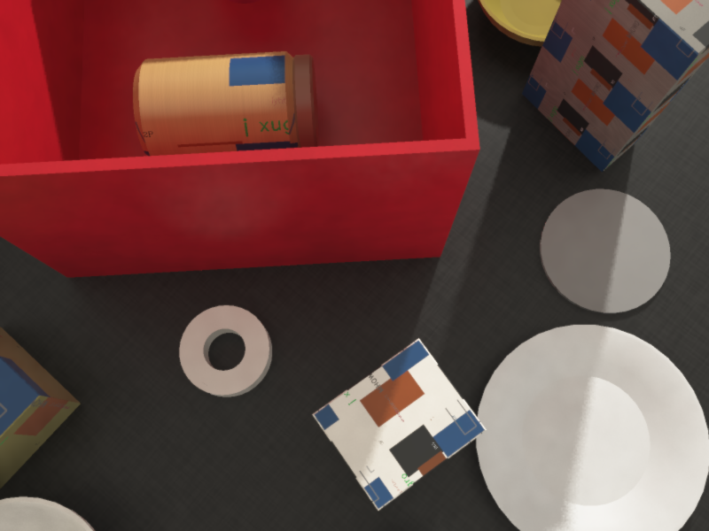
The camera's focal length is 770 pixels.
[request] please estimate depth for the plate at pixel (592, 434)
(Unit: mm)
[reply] 577 mm.
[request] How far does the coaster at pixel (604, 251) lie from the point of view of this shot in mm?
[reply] 612 mm.
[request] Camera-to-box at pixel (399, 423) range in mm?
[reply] 458 mm.
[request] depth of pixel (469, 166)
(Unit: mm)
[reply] 427 mm.
